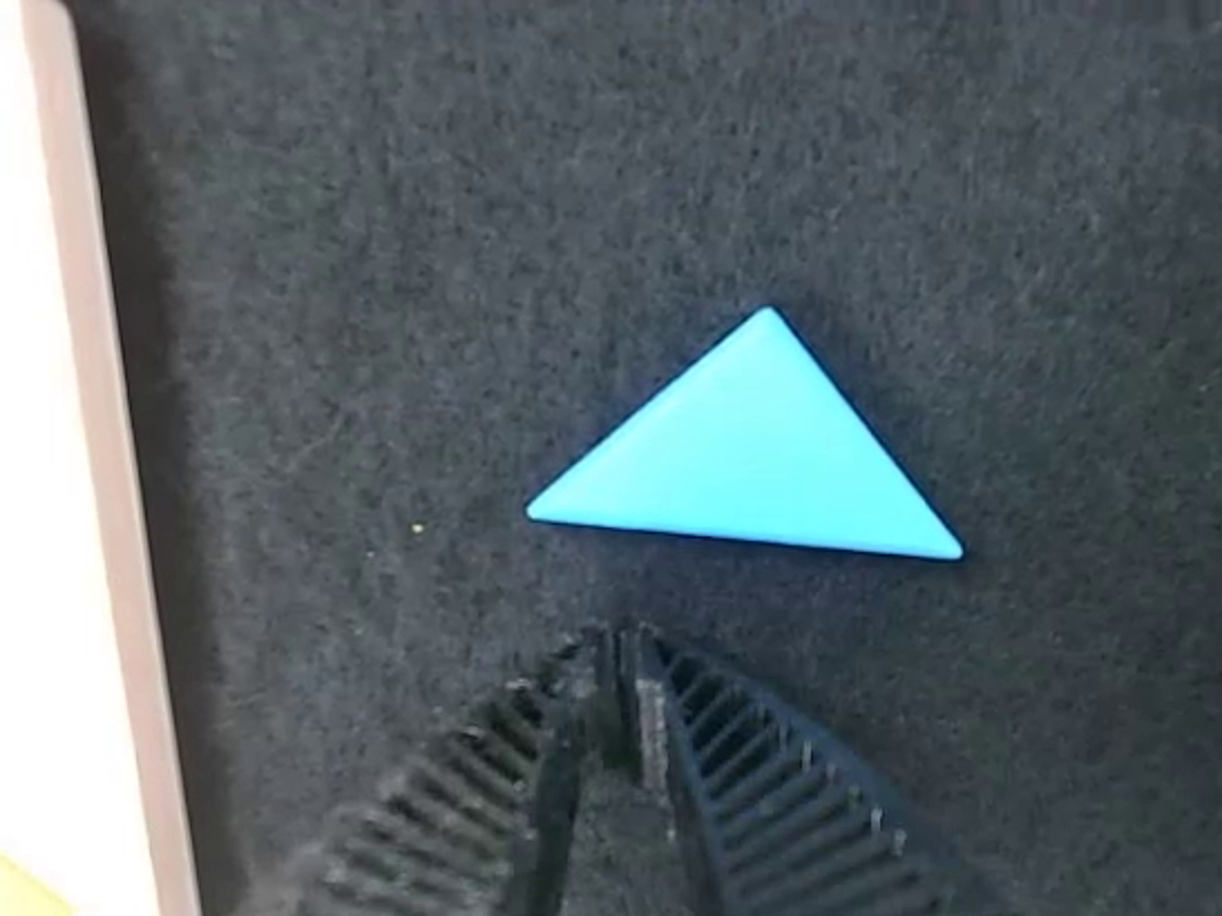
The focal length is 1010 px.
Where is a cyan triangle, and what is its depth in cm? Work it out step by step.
Position in the image: (756, 461)
Edges: (744, 539), (766, 306)
Span in pixels = √((766 − 744)² + (539 − 306)²) = 234 px
Physical span ≈ 2.5 cm
Distance from the camera = focal length × physical span ÷ span in pixels = 1010 × 2.5 ÷ 234 = 10.8 cm
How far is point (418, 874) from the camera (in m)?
0.087
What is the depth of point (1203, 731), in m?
0.124
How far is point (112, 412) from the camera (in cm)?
11.4
